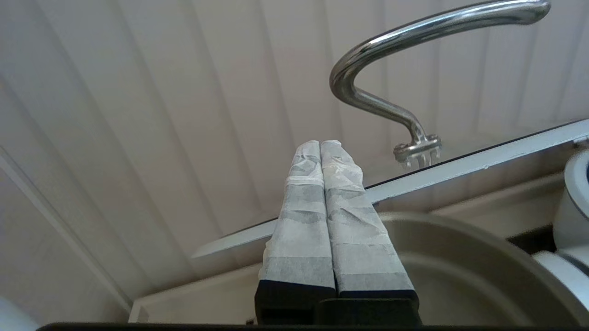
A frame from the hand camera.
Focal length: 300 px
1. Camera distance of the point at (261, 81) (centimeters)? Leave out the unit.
36.5
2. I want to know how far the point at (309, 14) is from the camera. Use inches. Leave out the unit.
13.2
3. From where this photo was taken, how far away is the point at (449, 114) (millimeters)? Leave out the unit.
447
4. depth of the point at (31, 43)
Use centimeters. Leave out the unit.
30.2
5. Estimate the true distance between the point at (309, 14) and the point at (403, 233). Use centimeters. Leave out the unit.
30.6
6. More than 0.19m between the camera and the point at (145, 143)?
Yes.
